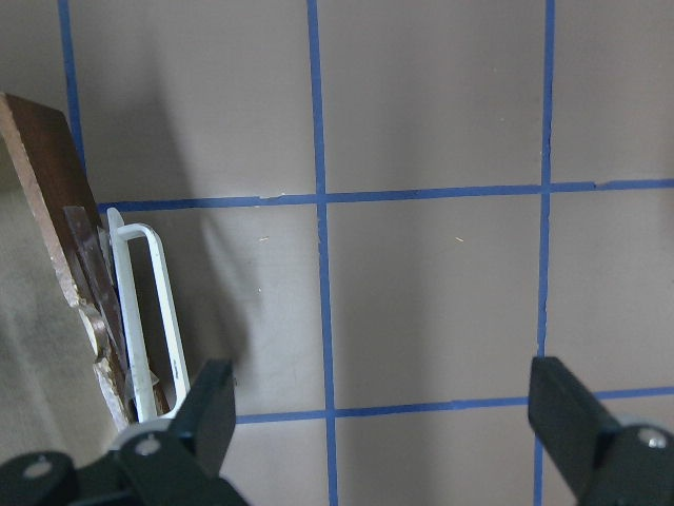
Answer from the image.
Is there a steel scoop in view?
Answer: No
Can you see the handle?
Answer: Yes
